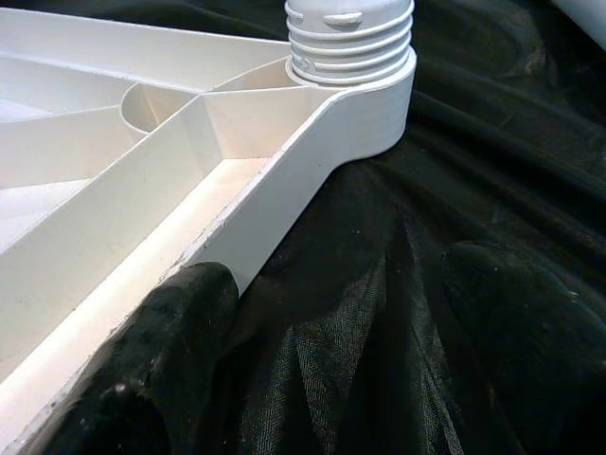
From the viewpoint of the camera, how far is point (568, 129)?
17.8 cm

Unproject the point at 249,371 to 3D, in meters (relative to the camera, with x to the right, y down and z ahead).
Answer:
(-0.015, 0.041, 0.105)

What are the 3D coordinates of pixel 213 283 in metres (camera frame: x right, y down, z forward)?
(-0.020, 0.013, 0.084)

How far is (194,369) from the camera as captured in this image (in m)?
0.07

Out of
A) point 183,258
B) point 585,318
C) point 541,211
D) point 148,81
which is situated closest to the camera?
point 585,318

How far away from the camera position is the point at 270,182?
4.62 inches

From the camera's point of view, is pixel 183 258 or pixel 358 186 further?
pixel 358 186

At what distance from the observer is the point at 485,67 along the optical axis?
0.772 feet

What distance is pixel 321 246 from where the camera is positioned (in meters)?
0.14

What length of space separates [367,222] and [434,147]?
5.8 cm

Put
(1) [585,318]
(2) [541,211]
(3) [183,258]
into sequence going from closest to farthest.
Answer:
(1) [585,318]
(3) [183,258]
(2) [541,211]

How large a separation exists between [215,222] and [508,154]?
0.13 metres

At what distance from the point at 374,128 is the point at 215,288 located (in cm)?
10.9

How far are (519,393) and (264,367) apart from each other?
63mm

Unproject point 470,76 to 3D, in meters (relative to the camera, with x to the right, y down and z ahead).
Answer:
(0.091, -0.080, 0.207)

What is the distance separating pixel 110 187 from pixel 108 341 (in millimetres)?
93

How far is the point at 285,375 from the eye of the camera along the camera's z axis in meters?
0.10

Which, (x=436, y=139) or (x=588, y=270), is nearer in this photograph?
(x=588, y=270)

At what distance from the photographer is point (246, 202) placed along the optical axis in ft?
0.36

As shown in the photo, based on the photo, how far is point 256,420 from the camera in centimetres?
9.7

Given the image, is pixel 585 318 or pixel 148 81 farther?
pixel 148 81

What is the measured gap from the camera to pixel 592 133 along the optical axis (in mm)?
174

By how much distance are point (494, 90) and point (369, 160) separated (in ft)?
0.27
